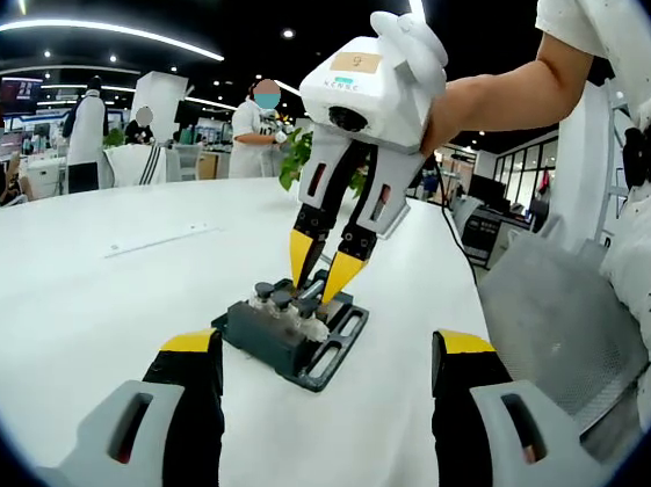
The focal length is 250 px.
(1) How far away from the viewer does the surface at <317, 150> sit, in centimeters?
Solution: 18 cm
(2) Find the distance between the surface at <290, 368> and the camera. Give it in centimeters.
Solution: 20 cm
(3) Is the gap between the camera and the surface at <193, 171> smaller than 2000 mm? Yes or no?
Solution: no
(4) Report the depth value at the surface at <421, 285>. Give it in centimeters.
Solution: 45 cm
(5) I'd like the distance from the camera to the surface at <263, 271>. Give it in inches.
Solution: 16 in
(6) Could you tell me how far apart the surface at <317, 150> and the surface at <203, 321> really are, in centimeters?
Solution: 23 cm
